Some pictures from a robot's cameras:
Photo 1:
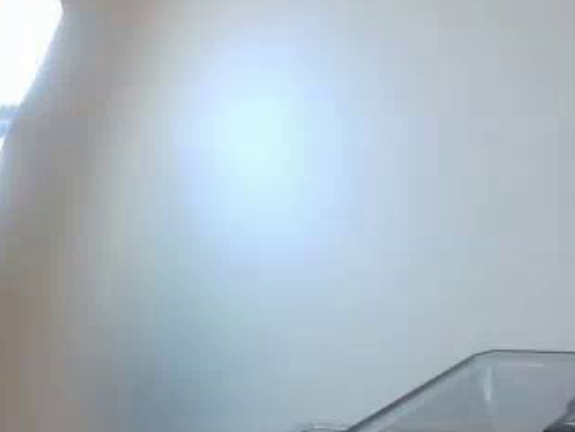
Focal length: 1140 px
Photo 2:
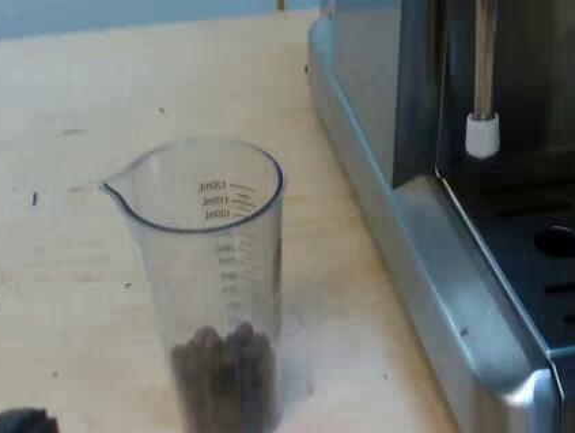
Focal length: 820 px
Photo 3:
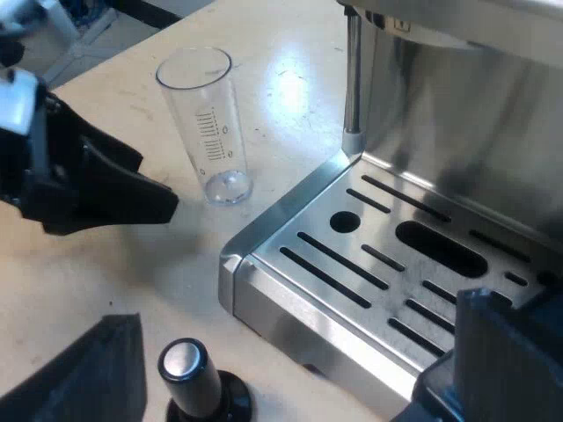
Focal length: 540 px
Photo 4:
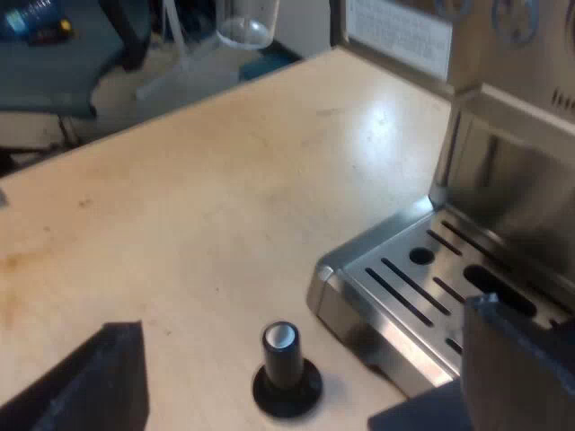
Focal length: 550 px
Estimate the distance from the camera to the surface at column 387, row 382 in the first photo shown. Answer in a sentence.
The distance from the camera to the surface at column 387, row 382 in the first photo shown is 1.27 metres.
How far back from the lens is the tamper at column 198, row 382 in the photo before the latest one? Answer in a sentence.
The distance from the camera to the tamper at column 198, row 382 in the photo before the latest one is 0.26 metres.
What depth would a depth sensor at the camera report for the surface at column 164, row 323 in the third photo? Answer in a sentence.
The distance between the lens and the surface at column 164, row 323 in the third photo is 0.36 metres.
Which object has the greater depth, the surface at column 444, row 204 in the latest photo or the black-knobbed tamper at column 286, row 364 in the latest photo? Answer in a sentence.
Of the surface at column 444, row 204 in the latest photo and the black-knobbed tamper at column 286, row 364 in the latest photo, the more distant from the viewpoint is the surface at column 444, row 204 in the latest photo.
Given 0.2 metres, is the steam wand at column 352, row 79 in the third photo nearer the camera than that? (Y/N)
N.
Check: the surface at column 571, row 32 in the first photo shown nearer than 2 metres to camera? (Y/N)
Y.
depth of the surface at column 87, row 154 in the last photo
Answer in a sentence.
The depth of the surface at column 87, row 154 in the last photo is 0.63 metres.
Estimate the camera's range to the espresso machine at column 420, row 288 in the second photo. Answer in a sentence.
The distance between the lens and the espresso machine at column 420, row 288 in the second photo is 0.32 metres.
